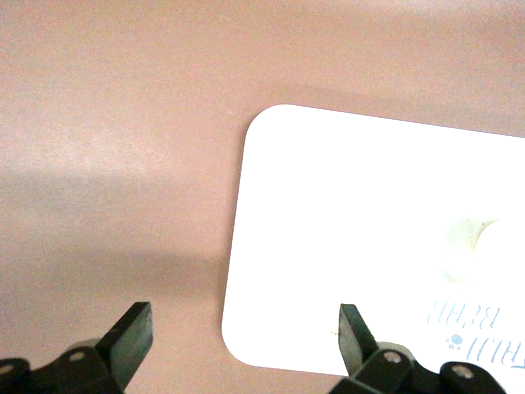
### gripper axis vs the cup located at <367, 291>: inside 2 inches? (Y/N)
N

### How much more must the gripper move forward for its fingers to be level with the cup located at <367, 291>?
4.0 inches

